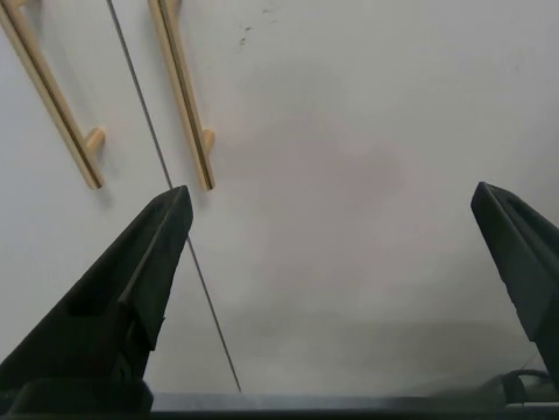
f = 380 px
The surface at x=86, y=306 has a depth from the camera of 8.3 cm.
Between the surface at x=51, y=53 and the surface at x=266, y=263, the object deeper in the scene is the surface at x=266, y=263.
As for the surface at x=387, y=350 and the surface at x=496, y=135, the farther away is the surface at x=387, y=350.
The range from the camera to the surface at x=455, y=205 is 27.7 cm.
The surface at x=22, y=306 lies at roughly 40.8 cm from the camera.
